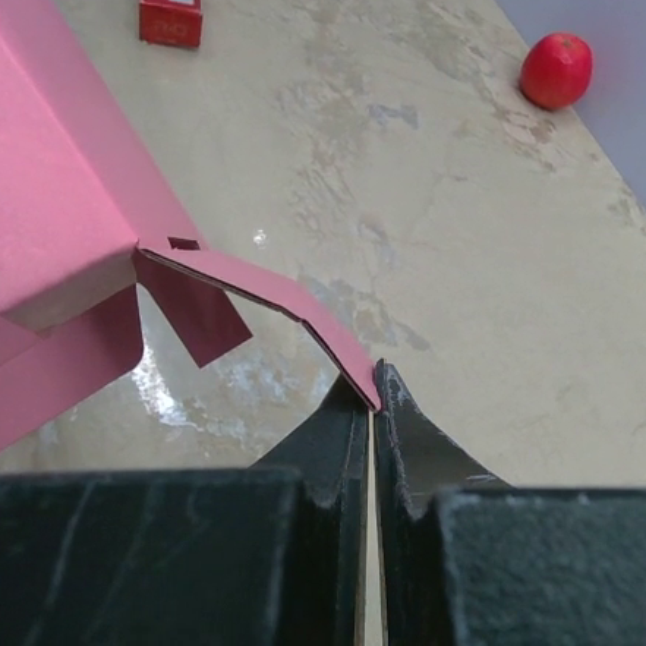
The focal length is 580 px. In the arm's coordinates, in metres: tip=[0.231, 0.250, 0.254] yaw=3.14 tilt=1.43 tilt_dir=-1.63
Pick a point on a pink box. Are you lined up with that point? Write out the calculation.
Pink box: pixel (37, 210)
Spot straight below the gripper: (219, 527)
Error right in the image ≈ -0.074 m
Error up in the image ≈ -0.003 m
Image right, in the arm's axes = (cos(yaw), sin(yaw)) = (cos(3.14), sin(3.14)) = (-1.000, 0.002)
Image up, in the arm's axes = (-sin(yaw), cos(yaw)) = (-0.002, -1.000)
Move = error right × image right + error up × image up = -0.074 × (-1.000, 0.002) + (-0.003) × (-0.002, -1.000) = (0.074, 0.003) m
Target = tip + move = (0.231, 0.250) + (0.074, 0.003) = (0.305, 0.253) m
Distance to move = √(0.074² + 0.003²) = 0.074 m
Lined up (within 0.02 m)? 0.074 ≥ 0.02, so no
